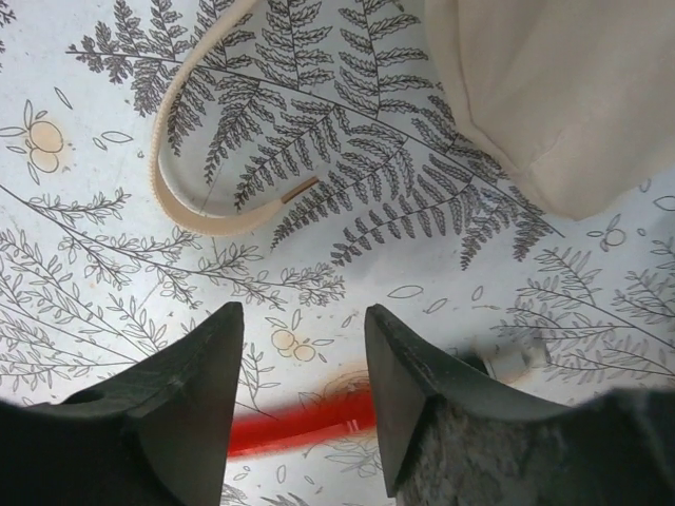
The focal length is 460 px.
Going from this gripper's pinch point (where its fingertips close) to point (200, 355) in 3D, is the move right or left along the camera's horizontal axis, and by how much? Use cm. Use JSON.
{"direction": "left", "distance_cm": 1.8}

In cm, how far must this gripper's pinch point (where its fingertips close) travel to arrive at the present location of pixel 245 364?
4.6

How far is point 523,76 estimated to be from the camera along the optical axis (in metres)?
0.124

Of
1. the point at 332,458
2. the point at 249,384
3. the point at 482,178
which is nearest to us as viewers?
the point at 482,178

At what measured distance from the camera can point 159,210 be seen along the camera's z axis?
0.147m

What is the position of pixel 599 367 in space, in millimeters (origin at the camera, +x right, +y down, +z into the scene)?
(105, 46, 189)

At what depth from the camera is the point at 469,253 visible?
0.162 meters

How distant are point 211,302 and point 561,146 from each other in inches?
4.84

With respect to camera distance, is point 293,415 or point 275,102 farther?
point 293,415

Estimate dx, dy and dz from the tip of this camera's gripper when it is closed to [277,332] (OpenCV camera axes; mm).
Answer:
(-12, 10, 24)

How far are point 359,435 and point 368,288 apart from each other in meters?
0.076

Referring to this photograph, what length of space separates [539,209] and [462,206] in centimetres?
2.6

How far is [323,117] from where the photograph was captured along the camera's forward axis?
13.7 cm

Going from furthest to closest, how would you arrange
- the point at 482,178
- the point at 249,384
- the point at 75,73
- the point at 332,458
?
the point at 332,458 → the point at 249,384 → the point at 482,178 → the point at 75,73

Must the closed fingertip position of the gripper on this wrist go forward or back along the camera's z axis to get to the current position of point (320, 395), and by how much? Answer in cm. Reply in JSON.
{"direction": "forward", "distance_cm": 4.0}

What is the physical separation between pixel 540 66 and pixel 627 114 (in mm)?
27

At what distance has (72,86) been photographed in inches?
5.05

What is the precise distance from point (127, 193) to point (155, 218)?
12 mm

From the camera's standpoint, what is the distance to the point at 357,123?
139 mm

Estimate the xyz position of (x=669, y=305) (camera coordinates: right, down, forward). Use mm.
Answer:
(123, 19, 176)

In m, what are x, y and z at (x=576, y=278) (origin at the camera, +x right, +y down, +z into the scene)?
(0.085, 0.009, 0.169)

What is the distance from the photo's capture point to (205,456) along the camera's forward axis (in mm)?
91

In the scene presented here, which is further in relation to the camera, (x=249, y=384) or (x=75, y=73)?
(x=249, y=384)

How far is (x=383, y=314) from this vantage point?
13.1cm

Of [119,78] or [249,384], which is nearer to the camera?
[119,78]

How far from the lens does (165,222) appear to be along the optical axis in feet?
0.491

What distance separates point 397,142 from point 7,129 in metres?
0.120
